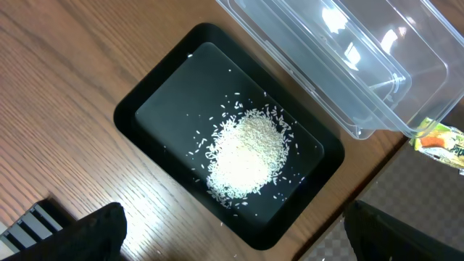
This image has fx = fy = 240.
What's the horizontal offset of the black tray located at (160, 101) from the tool tip in this view, in centimetres?
Answer:
10.5 cm to the left
how far ahead of the gripper tips is the black tray located at (160, 101) along its axis
I need it in centimetres.
Answer:
25.2 cm
